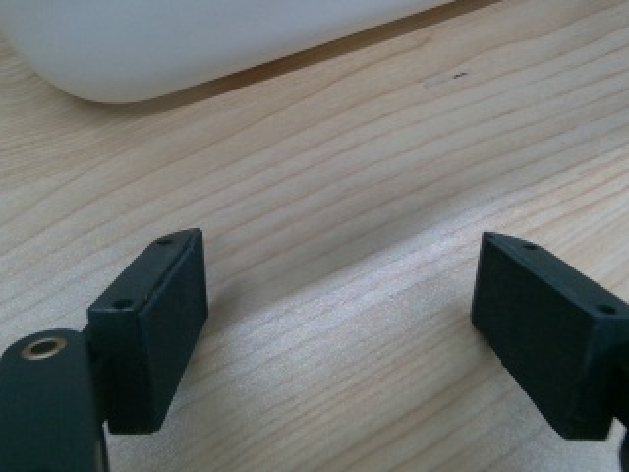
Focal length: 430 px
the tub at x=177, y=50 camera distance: 12.2 cm
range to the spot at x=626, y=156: 13.7 cm
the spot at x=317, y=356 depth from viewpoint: 10.4 cm
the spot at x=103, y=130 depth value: 13.4 cm
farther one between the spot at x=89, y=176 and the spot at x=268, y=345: the spot at x=89, y=176
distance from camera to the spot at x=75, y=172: 12.6 cm
